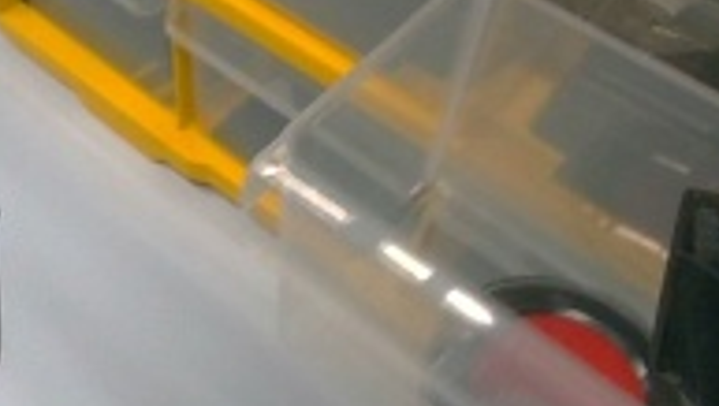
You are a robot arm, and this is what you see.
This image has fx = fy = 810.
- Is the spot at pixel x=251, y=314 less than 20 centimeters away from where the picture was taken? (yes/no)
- no
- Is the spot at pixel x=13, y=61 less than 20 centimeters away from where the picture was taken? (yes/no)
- no
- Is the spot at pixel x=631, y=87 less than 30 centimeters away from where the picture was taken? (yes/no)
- yes
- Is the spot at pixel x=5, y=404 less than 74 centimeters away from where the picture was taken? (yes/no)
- yes
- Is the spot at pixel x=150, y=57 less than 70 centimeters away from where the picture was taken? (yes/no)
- yes
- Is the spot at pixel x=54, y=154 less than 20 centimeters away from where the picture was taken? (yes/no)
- no
